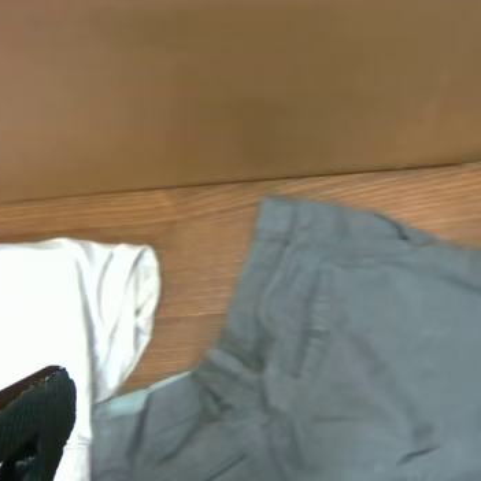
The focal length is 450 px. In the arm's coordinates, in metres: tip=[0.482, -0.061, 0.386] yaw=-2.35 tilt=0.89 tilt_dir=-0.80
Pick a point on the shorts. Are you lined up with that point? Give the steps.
Shorts: pixel (424, 346)
Spot straight below the gripper: (275, 430)
Offset right in the image: about 0.161 m
Offset up in the image: about 0.086 m
Image right, in the arm's axes = (cos(yaw), sin(yaw)) = (cos(-2.35), sin(-2.35)) = (-0.703, -0.711)
Image up, in the arm's axes = (-sin(yaw), cos(yaw)) = (0.711, -0.703)
Move = offset right * image right + offset up * image up = 0.161 * (-0.703, -0.711) + 0.086 * (0.711, -0.703) = (-0.052, -0.175) m
Goal = tip + move = (0.482, -0.061) + (-0.052, -0.175) = (0.430, -0.236) m
Length of the move = sqrt((-0.052)^2 + (-0.175)^2) = 0.183 m
Lined up (within 0.02 m)? 0.183 >= 0.02, so no
